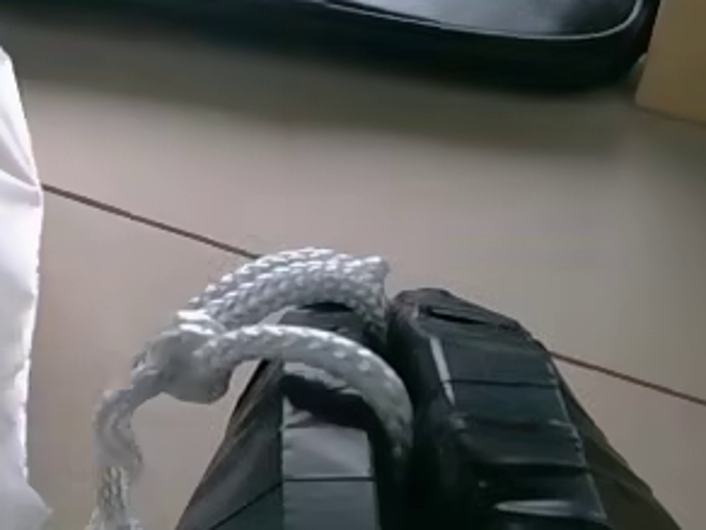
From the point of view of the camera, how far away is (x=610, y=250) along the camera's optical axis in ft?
0.92

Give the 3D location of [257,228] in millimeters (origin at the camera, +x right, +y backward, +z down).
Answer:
(-27, -266, -10)

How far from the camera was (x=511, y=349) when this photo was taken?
0.08m

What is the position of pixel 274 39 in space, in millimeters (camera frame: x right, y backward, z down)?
(-29, -349, -83)

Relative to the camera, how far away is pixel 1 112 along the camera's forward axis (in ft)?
0.67

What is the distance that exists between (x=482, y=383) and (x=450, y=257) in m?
0.20

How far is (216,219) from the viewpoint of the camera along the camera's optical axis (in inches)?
10.50

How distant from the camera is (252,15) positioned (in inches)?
13.40

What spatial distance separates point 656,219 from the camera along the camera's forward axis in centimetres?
29.6

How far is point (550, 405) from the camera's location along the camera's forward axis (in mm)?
72

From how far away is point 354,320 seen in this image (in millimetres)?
86

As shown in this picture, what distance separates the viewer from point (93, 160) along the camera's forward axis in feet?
0.92

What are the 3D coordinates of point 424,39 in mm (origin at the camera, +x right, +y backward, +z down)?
(25, -338, -79)
